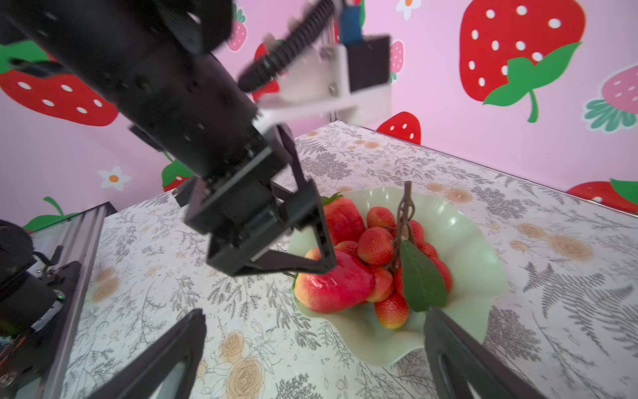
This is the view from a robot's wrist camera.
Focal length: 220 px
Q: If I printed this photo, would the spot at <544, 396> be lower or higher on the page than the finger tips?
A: lower
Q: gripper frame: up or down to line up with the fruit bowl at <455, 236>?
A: down
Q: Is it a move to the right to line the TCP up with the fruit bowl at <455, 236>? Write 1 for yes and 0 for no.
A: 1
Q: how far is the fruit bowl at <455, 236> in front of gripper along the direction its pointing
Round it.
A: 0.16 m
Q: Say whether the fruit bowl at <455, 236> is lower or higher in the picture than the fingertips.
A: higher
